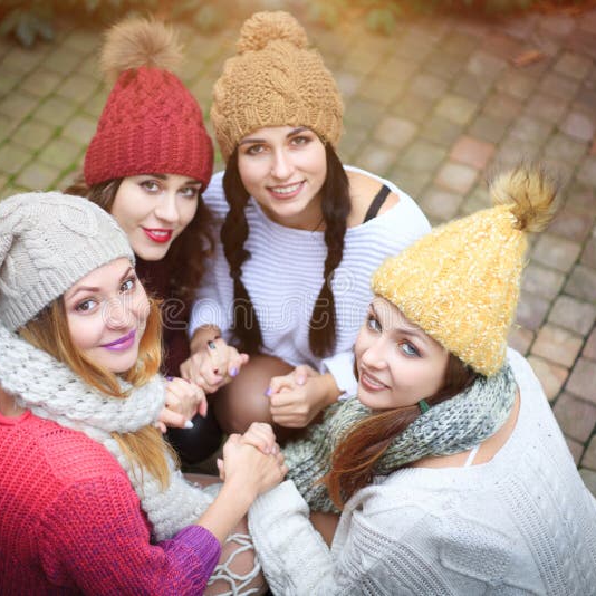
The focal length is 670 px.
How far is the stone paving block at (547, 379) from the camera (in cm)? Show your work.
Edges: (531, 355), (555, 398)
True size ≈ 29.9 cm
Size in the image = sqrt((555 - 531)^2 + (398 - 355)^2) = 49 px
Distance = focal length * true size / size in the image = 670 * 29.9 / 49 = 408.8 cm
